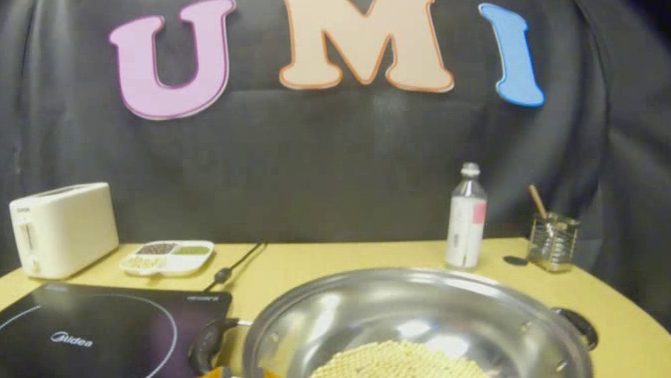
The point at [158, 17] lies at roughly 53.5 cm from the camera.
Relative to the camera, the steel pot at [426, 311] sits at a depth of 30.4 cm.
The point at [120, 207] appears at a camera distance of 59.8 cm.
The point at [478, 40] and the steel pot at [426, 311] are 67.6 cm apart.
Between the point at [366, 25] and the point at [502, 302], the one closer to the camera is the point at [502, 302].
